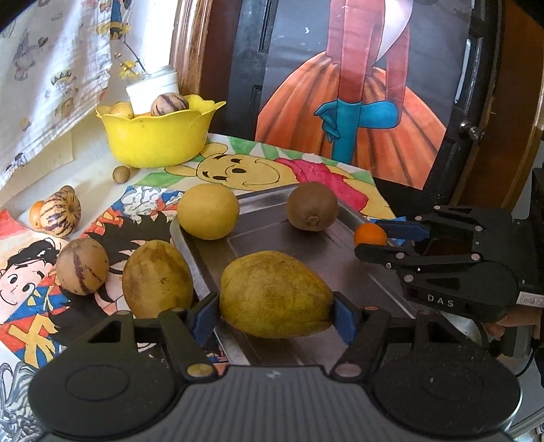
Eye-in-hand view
what depth is the striped melon near (61, 209) at
(Unit: cm)
Answer: approx. 18.7 centimetres
How far would I have to move to get from the small brown ball near (121, 172) to the brownish striped fruit near (82, 263) in a straight line, in cm?
Answer: approx. 20.9 centimetres
teleop here, will the large yellow-green fruit near (271, 295) fit between the pads at 5 centimetres open?
Answer: no
Check which of the large yellow-green fruit near (271, 295) and the small brown ball near (121, 172) is farther from the camera.
Answer: the small brown ball
From the camera, how far is the brownish striped fruit near (82, 263), in cm?
Answer: approx. 14.9 centimetres
